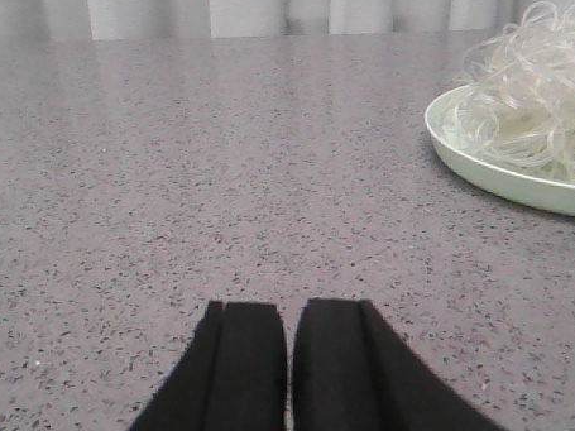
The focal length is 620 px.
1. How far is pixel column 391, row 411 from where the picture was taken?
The depth is 8.1 cm.
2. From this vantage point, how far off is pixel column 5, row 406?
That's 20.3 cm.
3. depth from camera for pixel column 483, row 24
Somewhere near 67.2 cm.
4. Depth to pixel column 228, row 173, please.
35.6 cm from the camera.
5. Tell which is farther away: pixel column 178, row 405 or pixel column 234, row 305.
That's pixel column 234, row 305.
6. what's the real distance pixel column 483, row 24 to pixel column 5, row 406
I'd say 62.0 cm.
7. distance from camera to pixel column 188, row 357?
Around 9.5 cm.
